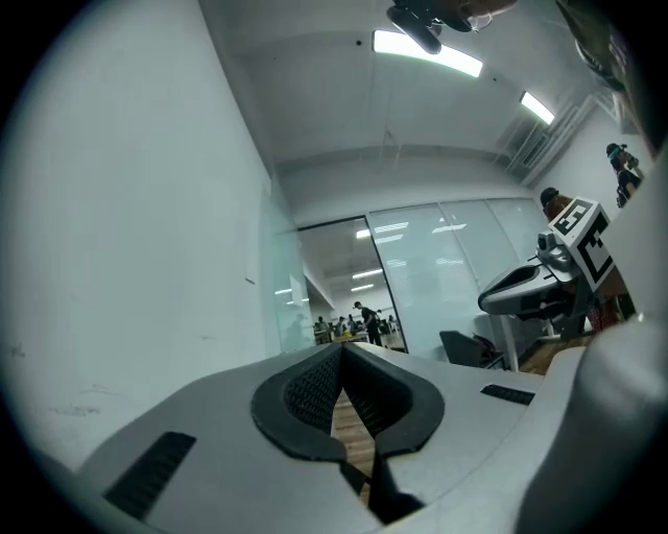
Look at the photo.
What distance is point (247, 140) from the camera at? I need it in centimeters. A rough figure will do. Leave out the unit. 92
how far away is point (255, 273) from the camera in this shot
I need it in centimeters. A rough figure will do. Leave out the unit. 84
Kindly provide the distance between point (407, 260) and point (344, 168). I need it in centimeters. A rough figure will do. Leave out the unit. 162
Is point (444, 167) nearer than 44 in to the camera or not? No.
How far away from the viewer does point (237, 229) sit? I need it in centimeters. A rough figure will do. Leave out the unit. 73
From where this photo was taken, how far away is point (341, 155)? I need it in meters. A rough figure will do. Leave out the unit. 2.04
